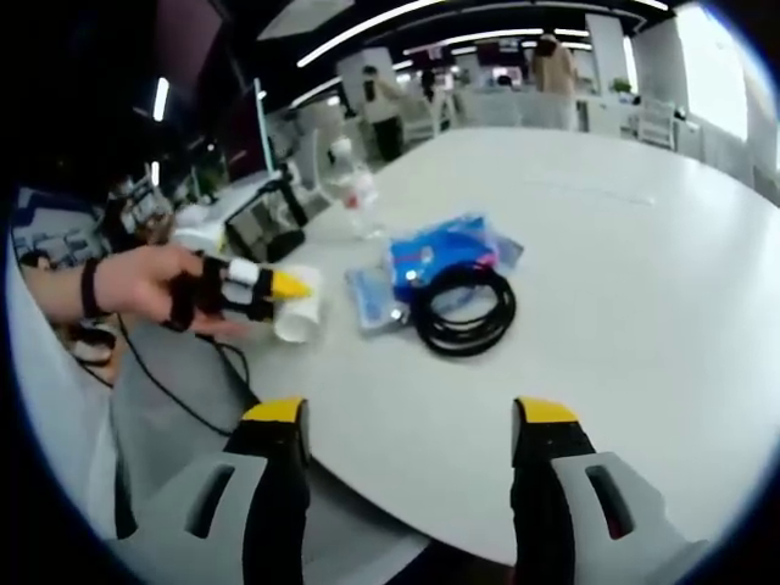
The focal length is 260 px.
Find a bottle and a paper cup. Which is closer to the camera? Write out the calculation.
Bottle: pixel (354, 179), depth ≈ 36.8 cm
Paper cup: pixel (296, 323), depth ≈ 27.4 cm
Comparison: 27.4 < 36.8
Answer: paper cup
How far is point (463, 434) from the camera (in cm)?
18.0
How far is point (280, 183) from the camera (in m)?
0.517
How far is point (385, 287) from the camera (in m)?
0.328
